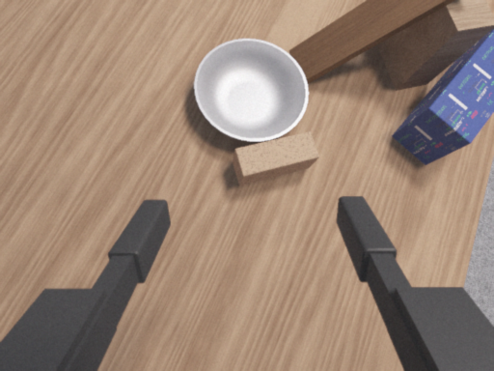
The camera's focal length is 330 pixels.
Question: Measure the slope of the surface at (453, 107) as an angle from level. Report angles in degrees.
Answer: 0

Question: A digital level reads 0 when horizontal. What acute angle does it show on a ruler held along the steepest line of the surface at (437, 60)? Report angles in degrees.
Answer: 90

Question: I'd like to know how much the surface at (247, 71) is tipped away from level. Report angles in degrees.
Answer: 28

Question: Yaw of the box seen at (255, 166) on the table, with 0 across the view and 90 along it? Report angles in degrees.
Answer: 17

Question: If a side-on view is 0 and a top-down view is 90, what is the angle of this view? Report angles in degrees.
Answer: 74

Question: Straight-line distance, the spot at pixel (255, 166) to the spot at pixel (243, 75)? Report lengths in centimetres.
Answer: 16

